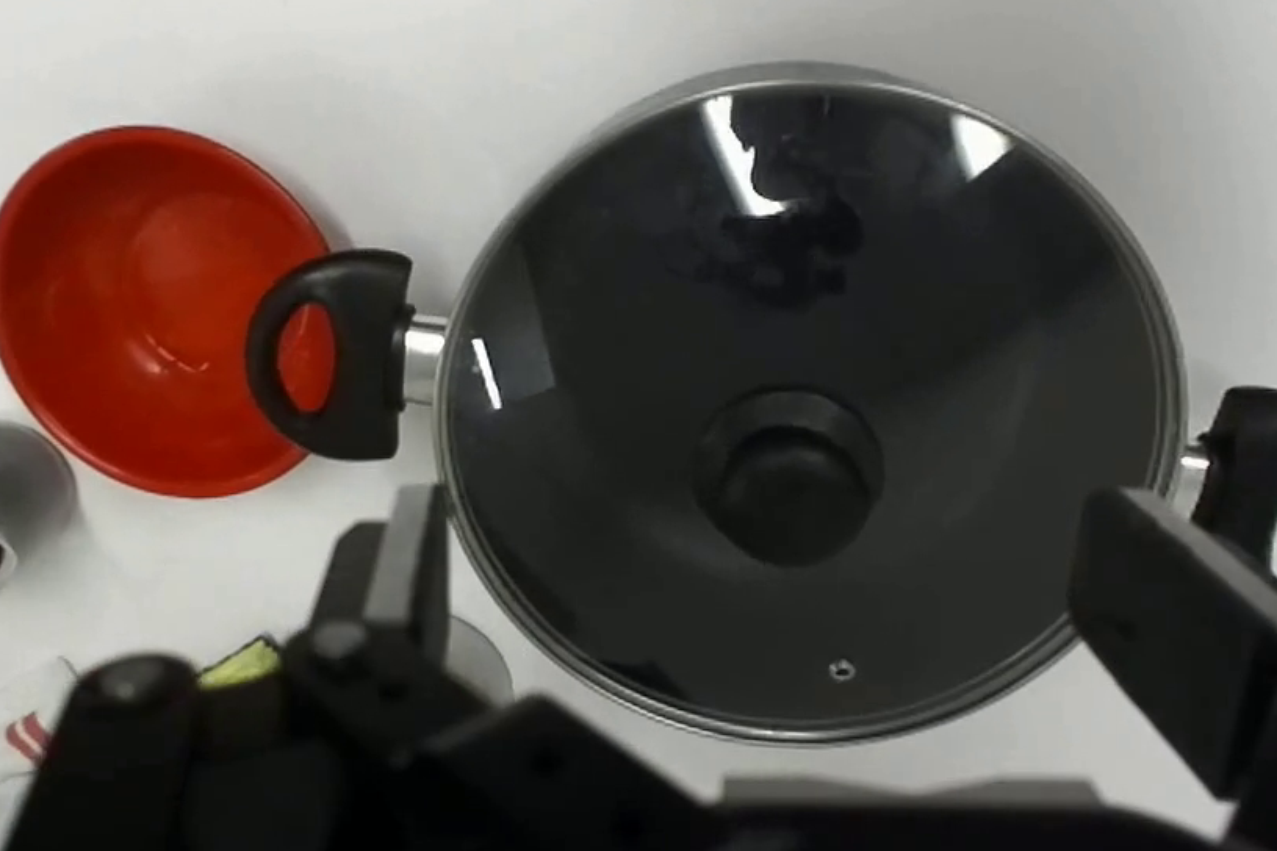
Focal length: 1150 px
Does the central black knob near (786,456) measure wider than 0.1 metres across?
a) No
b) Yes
a
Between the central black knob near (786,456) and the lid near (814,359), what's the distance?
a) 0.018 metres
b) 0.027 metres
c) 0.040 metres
c
